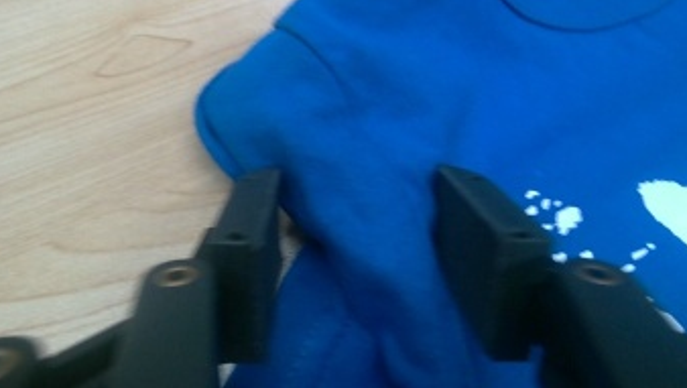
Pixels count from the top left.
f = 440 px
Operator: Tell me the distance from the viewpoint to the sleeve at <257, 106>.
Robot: 9.3 centimeters.
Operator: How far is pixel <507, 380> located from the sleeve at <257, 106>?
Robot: 7.2 centimeters.
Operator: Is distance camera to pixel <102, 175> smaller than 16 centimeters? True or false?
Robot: True.
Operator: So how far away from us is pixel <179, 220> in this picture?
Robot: 11.2 centimeters.
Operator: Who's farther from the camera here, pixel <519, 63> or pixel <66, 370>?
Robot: Pixel <519, 63>.
